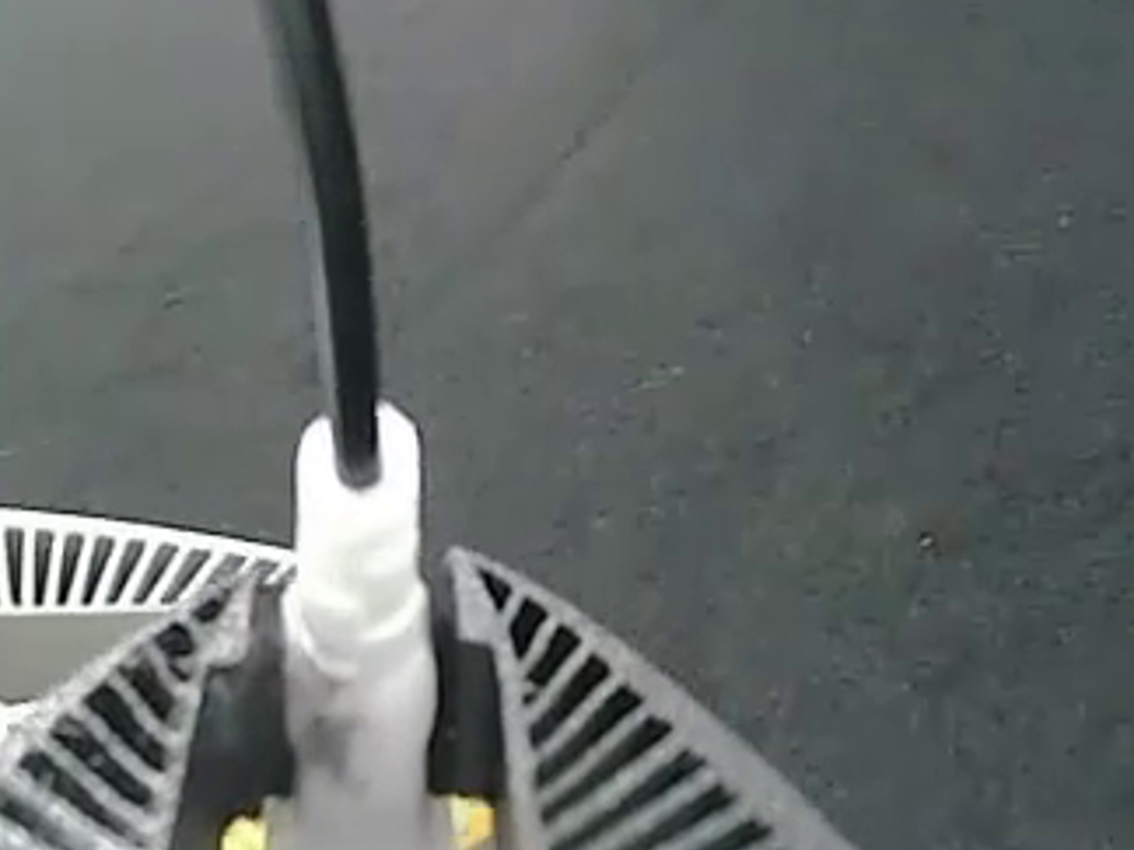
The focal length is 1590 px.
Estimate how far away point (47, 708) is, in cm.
10.6
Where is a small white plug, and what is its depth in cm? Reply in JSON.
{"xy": [348, 757], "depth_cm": 12.1}
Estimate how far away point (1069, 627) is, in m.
0.243
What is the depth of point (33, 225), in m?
0.471
